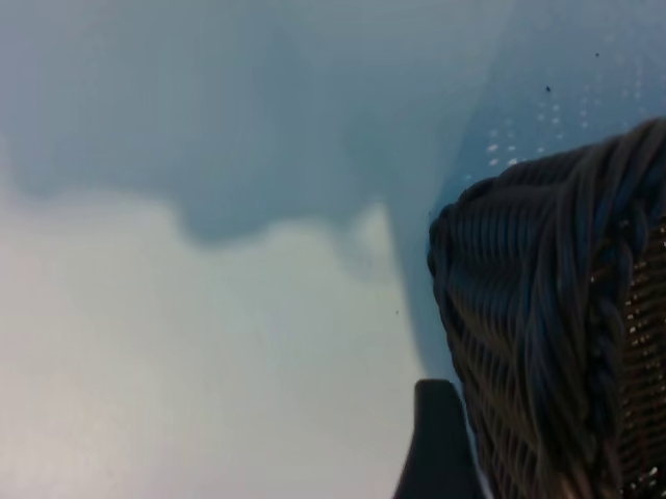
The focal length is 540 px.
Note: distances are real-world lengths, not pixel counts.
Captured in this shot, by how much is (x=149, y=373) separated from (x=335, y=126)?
10.9cm

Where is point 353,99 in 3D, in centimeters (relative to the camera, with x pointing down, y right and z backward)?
(-5.1, 0.5, -20.3)

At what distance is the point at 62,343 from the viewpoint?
0.561 feet

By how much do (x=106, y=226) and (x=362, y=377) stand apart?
0.113 meters

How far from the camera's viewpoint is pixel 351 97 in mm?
202

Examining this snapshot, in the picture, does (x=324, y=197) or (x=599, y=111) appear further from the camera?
(x=599, y=111)

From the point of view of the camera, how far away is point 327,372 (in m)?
0.212

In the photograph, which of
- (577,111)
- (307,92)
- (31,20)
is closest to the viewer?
(31,20)

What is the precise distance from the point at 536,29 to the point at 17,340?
0.232 metres

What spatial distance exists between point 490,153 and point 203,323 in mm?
139

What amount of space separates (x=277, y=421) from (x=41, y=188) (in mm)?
115

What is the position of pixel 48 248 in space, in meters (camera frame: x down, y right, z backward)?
(0.004, -0.089, -0.166)

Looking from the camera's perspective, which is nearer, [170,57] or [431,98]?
[170,57]

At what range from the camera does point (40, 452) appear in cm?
17.1

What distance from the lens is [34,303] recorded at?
0.546 feet

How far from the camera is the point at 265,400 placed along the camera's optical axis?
20.2 cm

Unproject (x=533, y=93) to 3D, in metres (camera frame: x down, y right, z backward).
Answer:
(-0.063, 0.086, -0.241)

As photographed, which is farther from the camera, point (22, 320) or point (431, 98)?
point (431, 98)

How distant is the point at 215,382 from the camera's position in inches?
7.61

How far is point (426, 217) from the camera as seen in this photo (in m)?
0.224

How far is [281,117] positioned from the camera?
19.2cm

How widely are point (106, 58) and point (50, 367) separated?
0.321 ft

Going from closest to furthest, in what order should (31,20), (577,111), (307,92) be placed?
(31,20), (307,92), (577,111)
